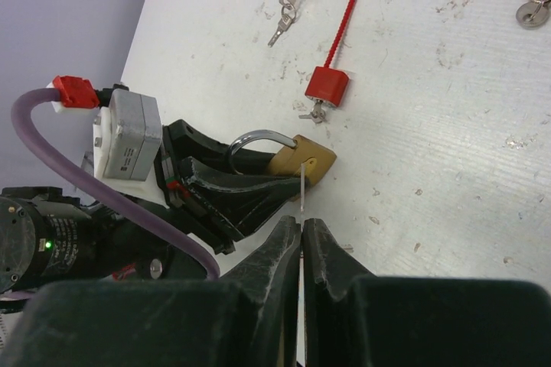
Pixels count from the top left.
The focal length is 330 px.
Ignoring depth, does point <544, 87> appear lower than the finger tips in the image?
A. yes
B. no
B
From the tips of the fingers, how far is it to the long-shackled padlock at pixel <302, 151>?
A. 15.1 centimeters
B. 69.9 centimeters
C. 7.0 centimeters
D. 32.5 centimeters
A
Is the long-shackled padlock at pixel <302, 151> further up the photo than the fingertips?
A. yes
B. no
A
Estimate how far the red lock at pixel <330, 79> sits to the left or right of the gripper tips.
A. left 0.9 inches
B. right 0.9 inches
B
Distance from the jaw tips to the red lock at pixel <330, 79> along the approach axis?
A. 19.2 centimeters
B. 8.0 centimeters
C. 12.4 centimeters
A
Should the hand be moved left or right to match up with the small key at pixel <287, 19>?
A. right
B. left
B
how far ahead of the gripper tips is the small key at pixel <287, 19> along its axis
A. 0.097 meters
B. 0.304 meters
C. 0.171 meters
B
